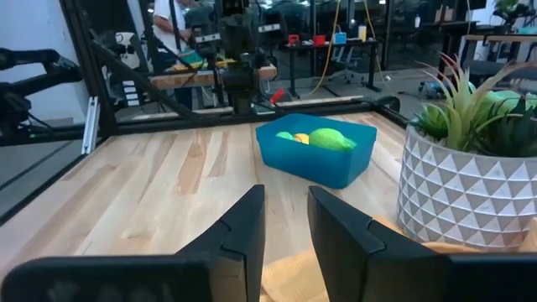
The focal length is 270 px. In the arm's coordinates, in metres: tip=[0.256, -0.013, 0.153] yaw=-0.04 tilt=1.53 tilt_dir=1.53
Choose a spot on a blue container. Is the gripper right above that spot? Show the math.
Blue container: pixel (329, 167)
Where the gripper would land: below the image
Gap right in the image: about 0.075 m
Gap up in the image: about 0.278 m
Image right, in the arm's axes = (cos(yaw), sin(yaw)) = (cos(-0.04), sin(-0.04)) = (0.999, -0.040)
Image up, in the arm's axes = (-sin(yaw), cos(yaw)) = (0.040, 0.999)
Move = gap right * image right + gap up * image up = 0.075 * (0.999, -0.040) + 0.278 * (0.040, 0.999) = (0.086, 0.275) m
Goal = tip + move = (0.256, -0.013) + (0.086, 0.275) = (0.342, 0.262) m
Distance to move = sqrt(0.086^2 + 0.275^2) = 0.288 m
Lined up (within 0.02 m)? 0.288 >= 0.02, so no
